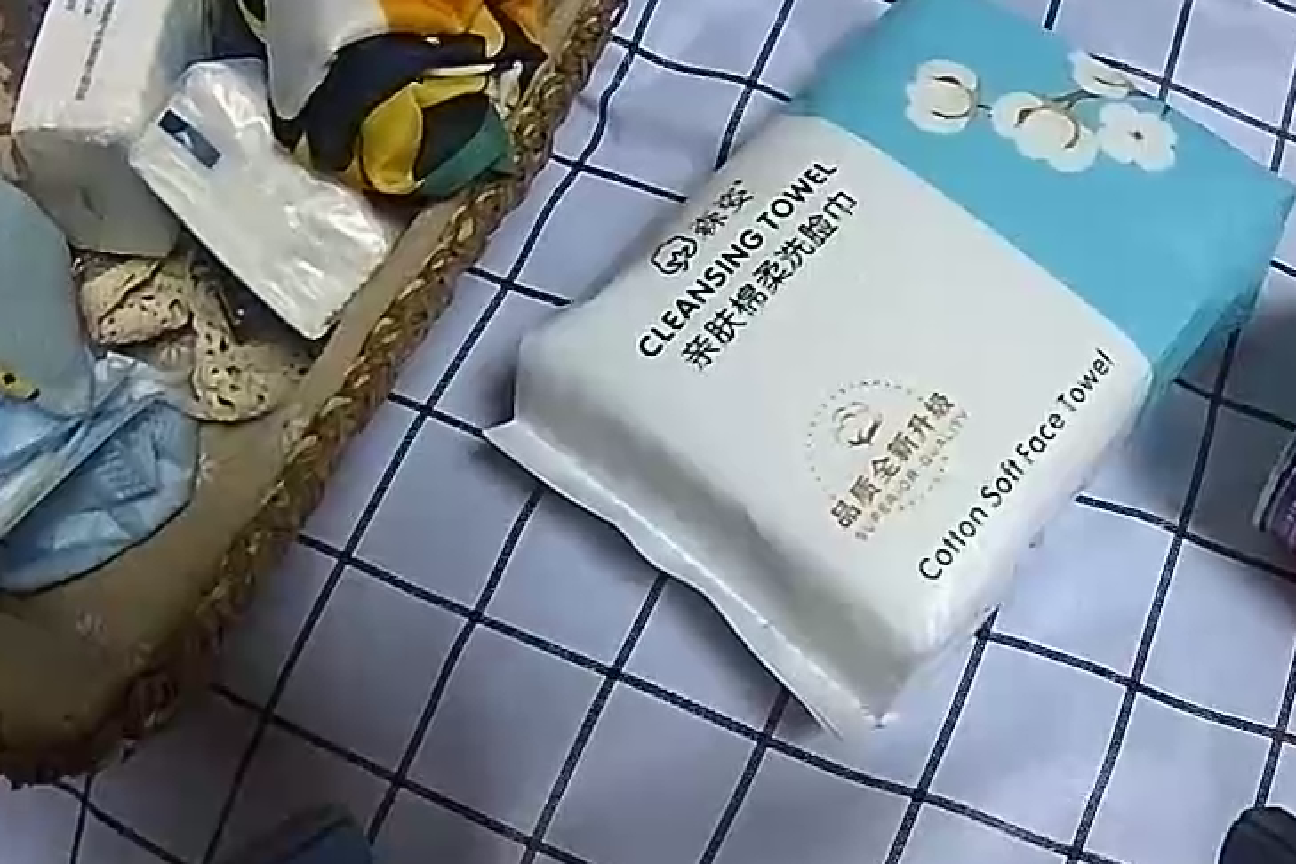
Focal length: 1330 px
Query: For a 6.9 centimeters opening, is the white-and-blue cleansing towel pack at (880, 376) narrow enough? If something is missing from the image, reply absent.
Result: nope
